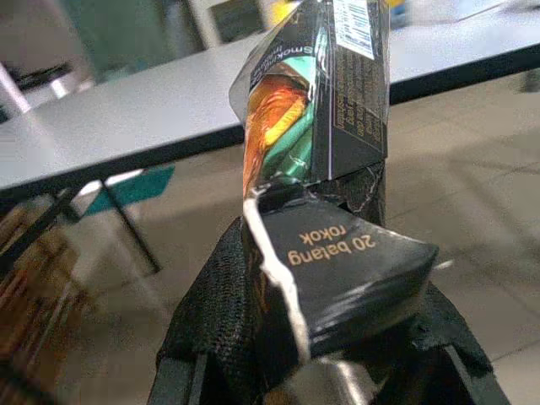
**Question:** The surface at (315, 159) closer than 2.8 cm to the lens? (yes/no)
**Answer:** No

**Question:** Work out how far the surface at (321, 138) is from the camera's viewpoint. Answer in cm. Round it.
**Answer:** ~7 cm

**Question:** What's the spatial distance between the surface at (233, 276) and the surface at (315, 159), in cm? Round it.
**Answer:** ~3 cm

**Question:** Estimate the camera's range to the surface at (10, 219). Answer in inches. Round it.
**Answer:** ~37 in

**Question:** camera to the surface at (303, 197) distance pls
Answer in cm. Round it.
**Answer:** ~6 cm

